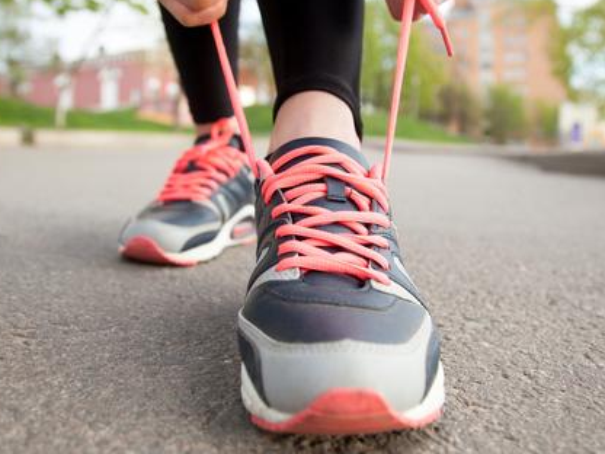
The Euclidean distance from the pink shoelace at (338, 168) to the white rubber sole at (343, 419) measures 16.8 cm.
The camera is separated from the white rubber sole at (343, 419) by 30.1 cm.
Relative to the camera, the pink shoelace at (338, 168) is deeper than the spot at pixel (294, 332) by 8.8 cm.
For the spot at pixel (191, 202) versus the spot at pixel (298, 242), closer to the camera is the spot at pixel (298, 242).
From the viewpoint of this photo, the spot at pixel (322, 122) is 44.2 cm away.
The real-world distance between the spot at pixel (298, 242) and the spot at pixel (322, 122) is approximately 9.6 cm.
